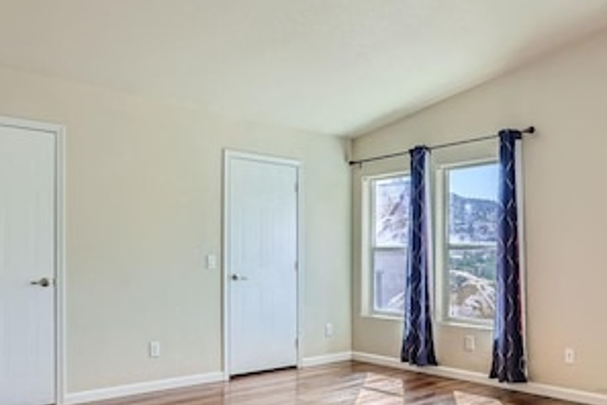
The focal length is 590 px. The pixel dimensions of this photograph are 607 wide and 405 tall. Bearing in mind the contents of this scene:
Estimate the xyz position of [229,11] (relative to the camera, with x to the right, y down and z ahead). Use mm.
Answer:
(-417, -1153, 3900)

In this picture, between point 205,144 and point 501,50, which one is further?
point 205,144

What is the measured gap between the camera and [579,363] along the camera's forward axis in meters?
4.15

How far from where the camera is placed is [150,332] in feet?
16.3

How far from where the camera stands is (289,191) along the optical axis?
19.3 ft

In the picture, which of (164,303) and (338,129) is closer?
(164,303)

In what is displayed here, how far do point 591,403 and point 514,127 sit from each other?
228 centimetres

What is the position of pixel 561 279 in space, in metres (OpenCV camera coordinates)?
(2.01, 0.59, 4.33)

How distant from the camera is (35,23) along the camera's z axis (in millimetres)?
3988

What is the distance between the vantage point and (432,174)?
18.0ft

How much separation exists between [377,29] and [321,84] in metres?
0.96

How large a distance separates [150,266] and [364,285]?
224 centimetres

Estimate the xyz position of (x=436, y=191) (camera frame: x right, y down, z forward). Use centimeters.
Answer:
(127, -10, 547)

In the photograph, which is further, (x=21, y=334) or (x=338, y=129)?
(x=338, y=129)

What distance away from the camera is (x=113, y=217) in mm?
4868

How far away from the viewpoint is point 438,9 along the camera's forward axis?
3.91m

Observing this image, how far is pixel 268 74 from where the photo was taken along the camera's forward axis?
4.79m

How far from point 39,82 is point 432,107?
3.18m

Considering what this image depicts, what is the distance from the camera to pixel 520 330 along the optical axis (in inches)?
177

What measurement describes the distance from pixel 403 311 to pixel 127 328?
2529 millimetres

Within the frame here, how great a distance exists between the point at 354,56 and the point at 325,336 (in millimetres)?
2906
